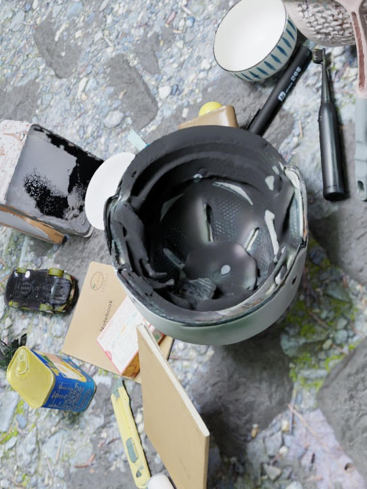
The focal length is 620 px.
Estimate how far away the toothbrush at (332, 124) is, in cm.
76.2
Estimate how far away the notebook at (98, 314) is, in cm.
88.8
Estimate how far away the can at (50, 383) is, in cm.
88.4
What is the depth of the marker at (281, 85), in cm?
82.6
